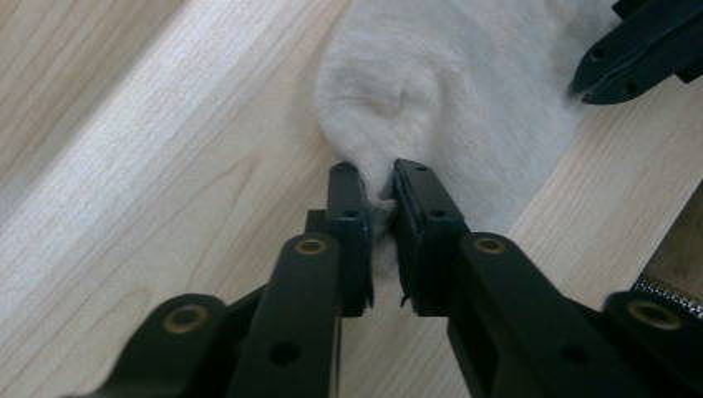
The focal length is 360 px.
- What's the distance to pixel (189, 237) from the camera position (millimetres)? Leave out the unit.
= 105
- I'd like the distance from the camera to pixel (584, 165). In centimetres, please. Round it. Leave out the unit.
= 12
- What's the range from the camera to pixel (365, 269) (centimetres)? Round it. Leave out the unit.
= 8
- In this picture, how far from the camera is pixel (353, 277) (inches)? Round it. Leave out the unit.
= 3
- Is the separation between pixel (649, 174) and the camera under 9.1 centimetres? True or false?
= false
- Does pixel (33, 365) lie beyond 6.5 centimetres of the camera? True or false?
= true
